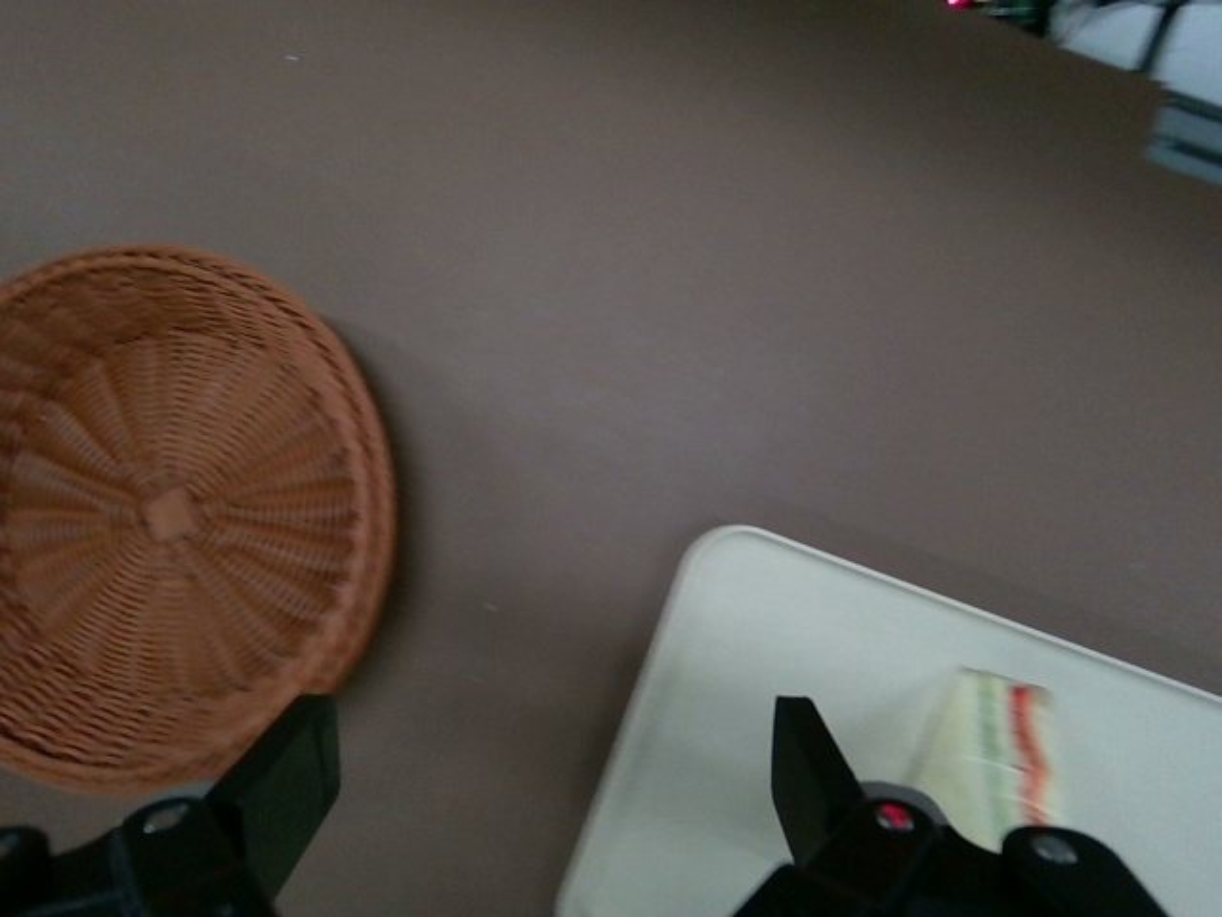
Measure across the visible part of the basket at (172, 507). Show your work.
True size ≈ 27.9 cm
Edges: (197, 251), (197, 780)
Apparent size = 780 - 251 = 529 px
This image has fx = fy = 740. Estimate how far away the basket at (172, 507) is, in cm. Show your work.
Depth = focal length · true size / apparent size = 740 · 27.9 / 529 = 39.0 cm
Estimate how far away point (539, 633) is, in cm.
43.1
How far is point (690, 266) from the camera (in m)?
0.438
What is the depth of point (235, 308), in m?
0.412
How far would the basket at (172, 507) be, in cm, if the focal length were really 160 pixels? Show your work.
Depth = focal length · true size / apparent size = 160 · 27.9 / 529 = 8.4 cm
